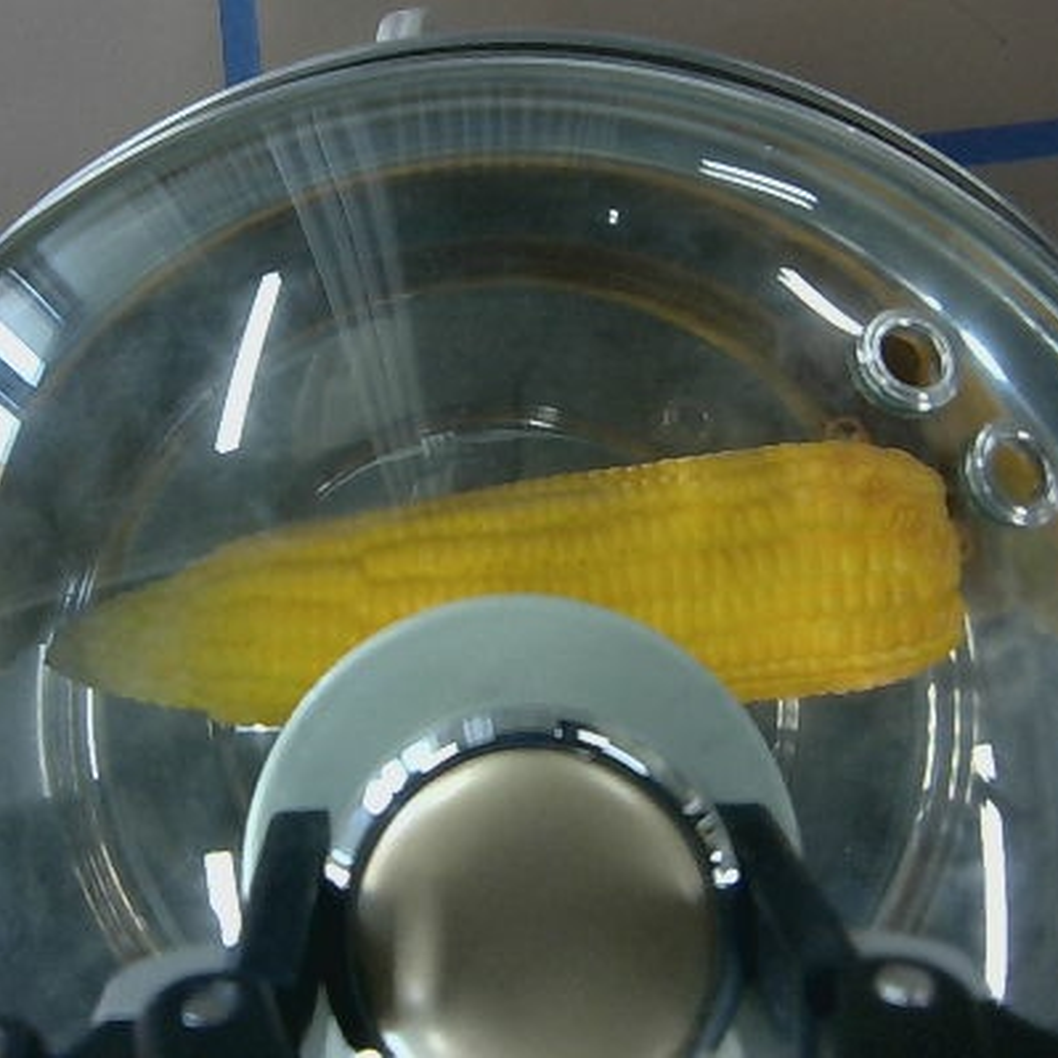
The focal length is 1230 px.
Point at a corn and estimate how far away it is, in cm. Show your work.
Pixel: (799, 566)
Endpoints: (57, 639), (957, 554)
Span in pixels = √((957 - 57)² + (639 - 554)²) = 904 px
Real span ≈ 16.6 cm
Distance = focal length × real span / span in pixels = 1230 × 16.6 / 904 = 22.6 cm
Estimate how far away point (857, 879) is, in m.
0.233
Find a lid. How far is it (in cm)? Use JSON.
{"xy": [404, 274], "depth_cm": 23.7}
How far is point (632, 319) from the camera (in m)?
0.245
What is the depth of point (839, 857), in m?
0.234
